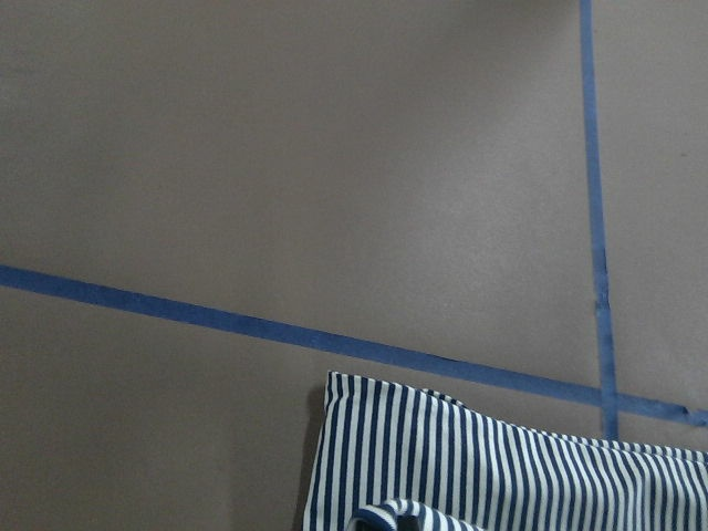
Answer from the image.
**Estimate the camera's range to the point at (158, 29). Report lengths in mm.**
323 mm.

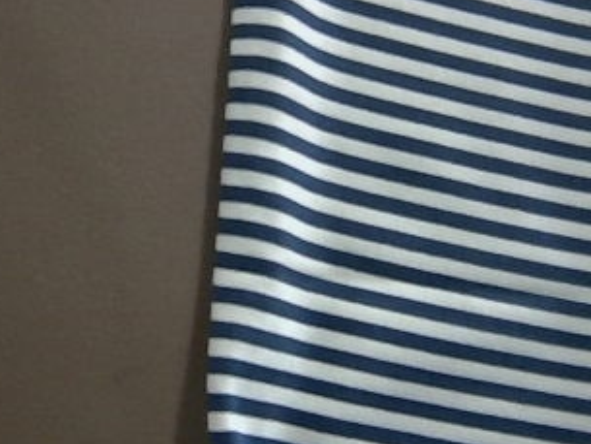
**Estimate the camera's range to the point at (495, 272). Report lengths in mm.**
195 mm.

